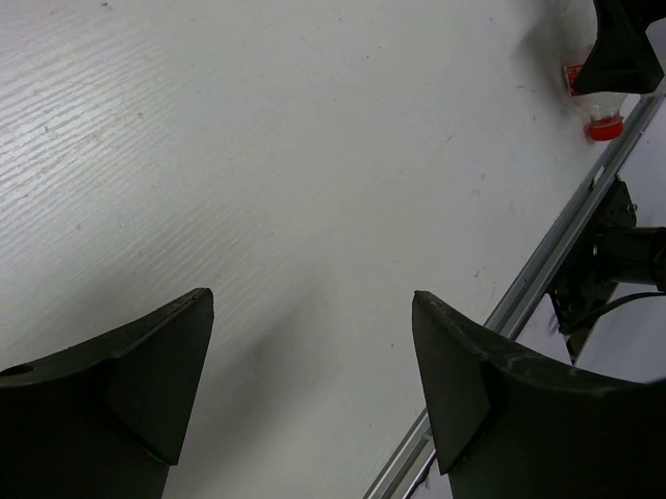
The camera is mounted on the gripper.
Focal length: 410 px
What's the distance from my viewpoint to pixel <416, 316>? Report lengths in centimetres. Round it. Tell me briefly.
Relative to the camera, pixel <416, 316> sits at a depth of 14 centimetres.
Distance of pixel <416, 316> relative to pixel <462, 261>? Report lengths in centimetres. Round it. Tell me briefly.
Pixel <462, 261> and pixel <416, 316> sit about 23 centimetres from each other.
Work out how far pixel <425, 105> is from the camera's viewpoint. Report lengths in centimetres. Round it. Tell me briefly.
Looking through the camera, pixel <425, 105> is about 32 centimetres away.
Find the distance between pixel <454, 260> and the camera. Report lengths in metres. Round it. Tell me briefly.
Seen from the camera, pixel <454, 260> lies at a depth of 0.34 metres.
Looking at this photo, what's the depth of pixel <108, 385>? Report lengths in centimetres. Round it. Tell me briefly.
Measured from the camera, pixel <108, 385> is 8 centimetres away.
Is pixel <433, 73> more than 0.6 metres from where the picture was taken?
No
